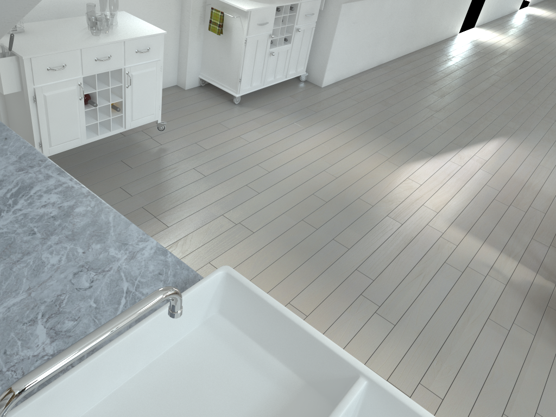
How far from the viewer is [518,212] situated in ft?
12.9

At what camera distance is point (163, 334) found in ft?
4.26

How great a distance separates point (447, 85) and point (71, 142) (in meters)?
4.74

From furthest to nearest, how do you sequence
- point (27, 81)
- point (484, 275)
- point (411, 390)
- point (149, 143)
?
point (149, 143), point (484, 275), point (27, 81), point (411, 390)

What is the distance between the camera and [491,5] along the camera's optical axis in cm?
921

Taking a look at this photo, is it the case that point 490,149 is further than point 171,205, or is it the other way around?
point 490,149

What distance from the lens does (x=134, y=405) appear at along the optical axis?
46.9 inches

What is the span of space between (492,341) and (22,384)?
2.73m

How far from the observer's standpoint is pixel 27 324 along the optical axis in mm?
1223

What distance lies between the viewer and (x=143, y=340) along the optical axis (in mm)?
1237

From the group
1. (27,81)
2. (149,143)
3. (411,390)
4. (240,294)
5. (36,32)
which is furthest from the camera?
(149,143)

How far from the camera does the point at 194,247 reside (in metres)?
2.95

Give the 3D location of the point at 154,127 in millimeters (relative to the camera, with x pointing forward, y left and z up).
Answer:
(4020, 1032, 557)

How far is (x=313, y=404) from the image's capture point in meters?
1.28

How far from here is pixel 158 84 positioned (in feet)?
11.4

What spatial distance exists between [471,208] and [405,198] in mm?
541

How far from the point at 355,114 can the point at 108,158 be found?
2.53m

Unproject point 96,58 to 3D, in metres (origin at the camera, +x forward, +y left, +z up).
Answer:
(2.96, 1.12, 0.84)

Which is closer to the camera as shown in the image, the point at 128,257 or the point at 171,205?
the point at 128,257

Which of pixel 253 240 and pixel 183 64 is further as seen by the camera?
pixel 183 64

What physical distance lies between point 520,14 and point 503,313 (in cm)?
1009

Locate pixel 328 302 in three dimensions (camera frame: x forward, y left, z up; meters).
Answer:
(2.77, -0.29, -0.62)

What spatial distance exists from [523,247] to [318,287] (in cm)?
172
